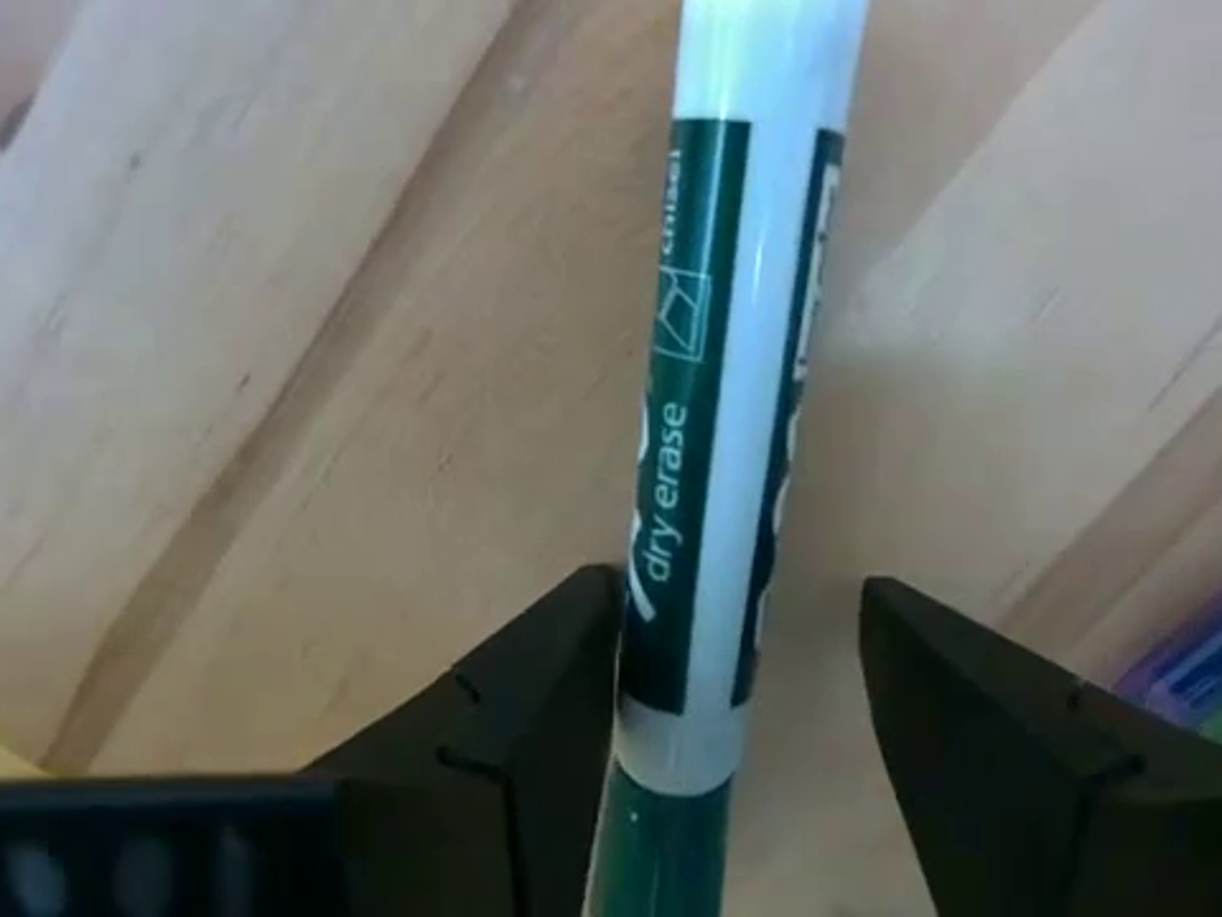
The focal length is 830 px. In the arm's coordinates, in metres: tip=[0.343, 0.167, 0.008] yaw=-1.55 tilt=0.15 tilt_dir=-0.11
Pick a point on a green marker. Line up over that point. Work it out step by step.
Green marker: pixel (742, 436)
Spot straight below the gripper: (742, 609)
Gap right in the picture ≈ -0.002 m
Gap up in the picture ≈ 0.027 m
Picture right, in the arm's axes = (cos(yaw), sin(yaw)) = (cos(-1.55), sin(-1.55)) = (0.021, -1.000)
Picture up, in the arm's axes = (-sin(yaw), cos(yaw)) = (1.000, 0.021)
Move = gap right * picture right + gap up * picture up = -0.002 * (0.021, -1.000) + 0.027 * (1.000, 0.021) = (0.027, 0.003) m
Goal = tip + move = (0.343, 0.167) + (0.027, 0.003) = (0.370, 0.170) m
Length of the move = sqrt(0.027^2 + 0.003^2) = 0.027 m
Lined up before the move (within 0.02 m)? 0.027 >= 0.02, so no
